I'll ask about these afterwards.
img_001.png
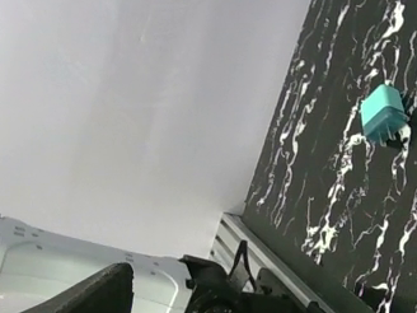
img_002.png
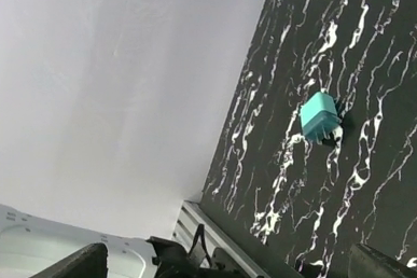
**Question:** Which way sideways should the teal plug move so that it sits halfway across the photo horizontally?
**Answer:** left

